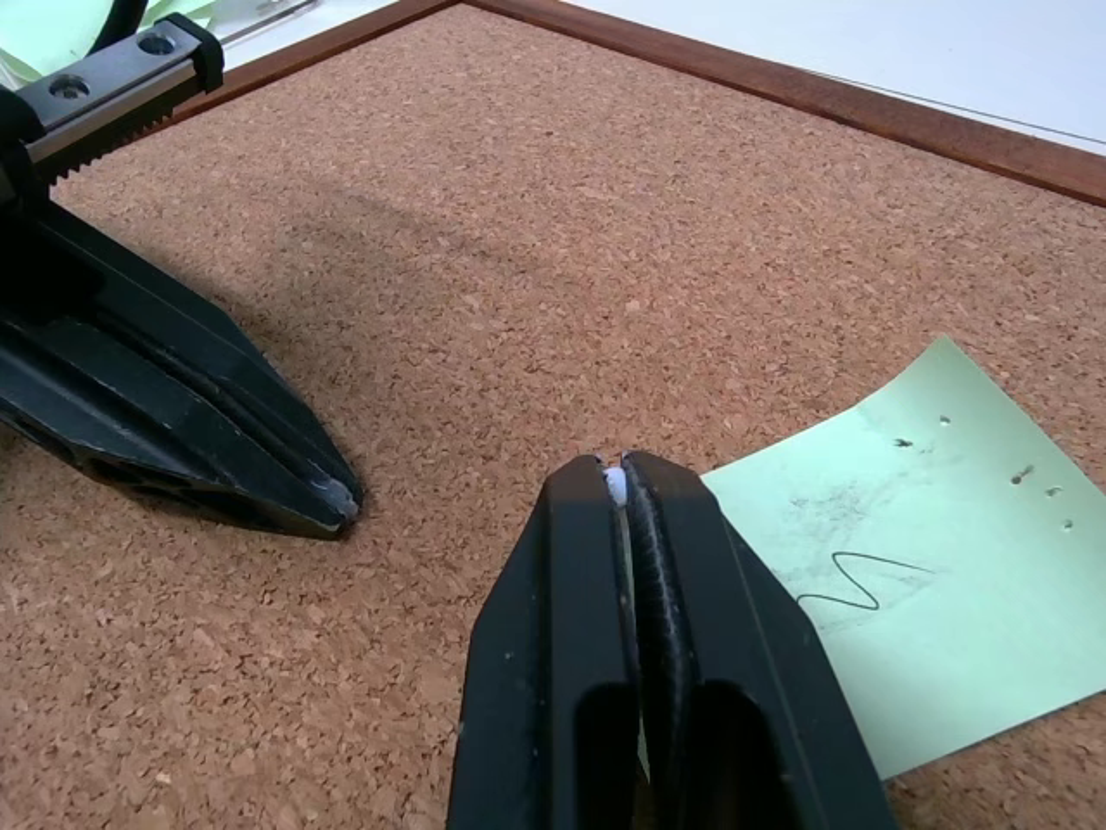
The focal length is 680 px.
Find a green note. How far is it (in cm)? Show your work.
Location: (899, 606)
Edges: (856, 405), (1039, 715)
Size in pixels = √((1039 − 856)² + (715 − 405)²) = 360 px
Actual size ≈ 5.4 cm
Distance from the camera = focal length × actual size ÷ size in pixels = 680 × 5.4 ÷ 360 = 10.2 cm
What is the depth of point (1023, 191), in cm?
16.2
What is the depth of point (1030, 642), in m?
0.094
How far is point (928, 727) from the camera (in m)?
0.089
